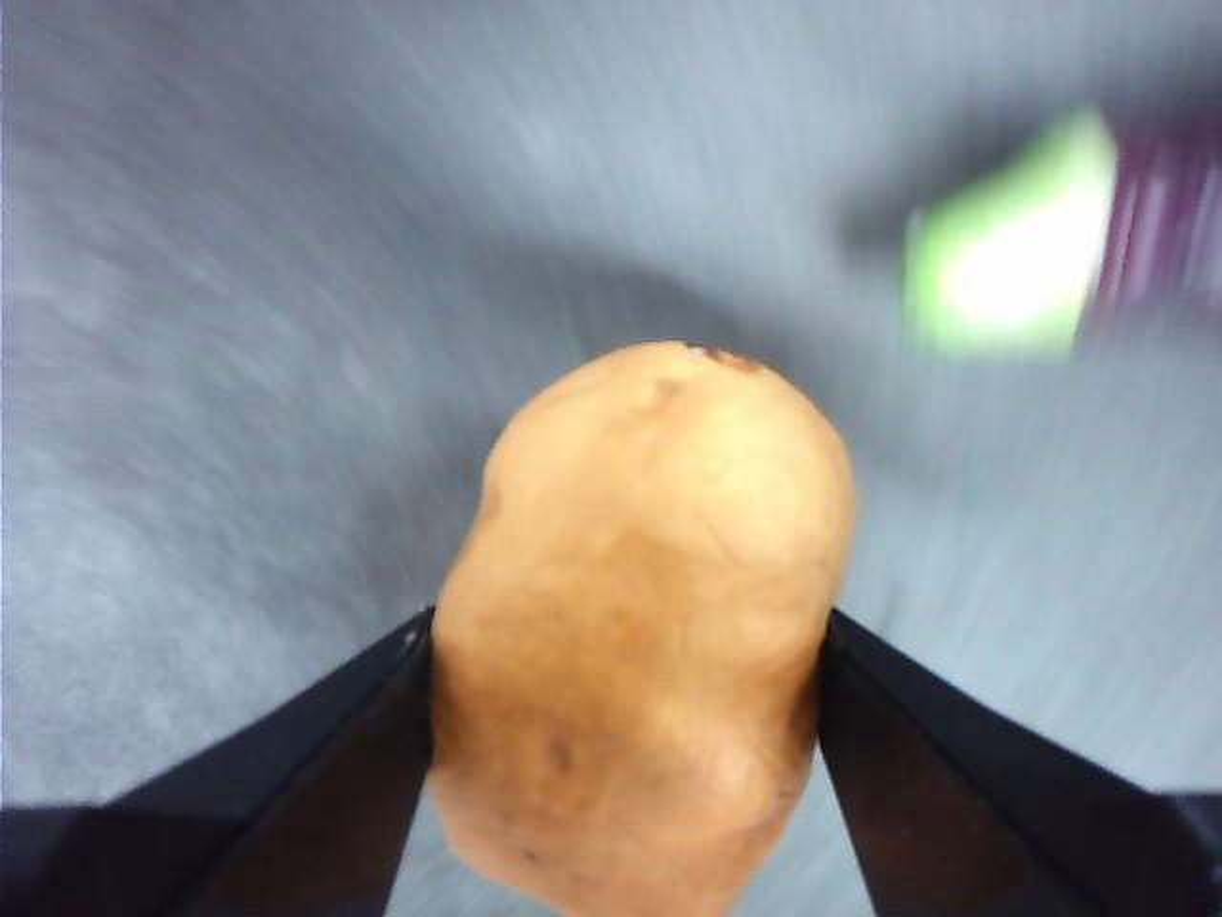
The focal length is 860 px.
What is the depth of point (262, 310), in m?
0.186
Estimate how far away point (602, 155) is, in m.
0.171
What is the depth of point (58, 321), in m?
0.192
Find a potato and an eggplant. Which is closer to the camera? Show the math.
Potato: at (648, 619), depth ≈ 10.4 cm
Eggplant: at (1032, 237), depth ≈ 13.7 cm
Comparison: 10.4 < 13.7
Closer to the camera: potato
